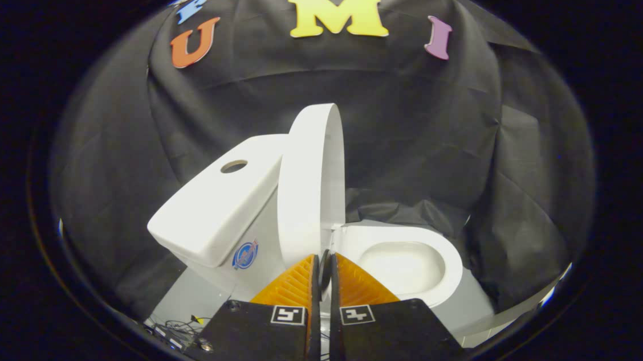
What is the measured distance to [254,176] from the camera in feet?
0.882

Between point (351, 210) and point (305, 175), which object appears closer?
point (305, 175)

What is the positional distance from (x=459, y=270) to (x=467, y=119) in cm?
83.5

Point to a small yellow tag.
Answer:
[197,319]

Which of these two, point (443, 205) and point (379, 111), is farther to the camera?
point (443, 205)

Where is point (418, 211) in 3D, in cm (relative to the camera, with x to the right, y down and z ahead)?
(67.2, 24.6, 113.9)

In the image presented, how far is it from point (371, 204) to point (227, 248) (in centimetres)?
108.1

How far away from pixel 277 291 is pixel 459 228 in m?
1.341

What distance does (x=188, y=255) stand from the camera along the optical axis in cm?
14.6

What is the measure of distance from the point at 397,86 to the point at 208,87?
3.038 ft

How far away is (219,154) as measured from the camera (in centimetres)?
91.4

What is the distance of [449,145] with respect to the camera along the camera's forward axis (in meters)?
0.835

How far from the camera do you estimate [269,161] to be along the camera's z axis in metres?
0.311

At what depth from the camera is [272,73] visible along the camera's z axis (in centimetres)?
66.3

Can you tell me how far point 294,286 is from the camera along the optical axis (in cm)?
9.5

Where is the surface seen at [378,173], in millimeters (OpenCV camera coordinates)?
(335, -49, 1052)

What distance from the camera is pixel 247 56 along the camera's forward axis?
23.14 inches

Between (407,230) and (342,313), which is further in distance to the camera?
(407,230)
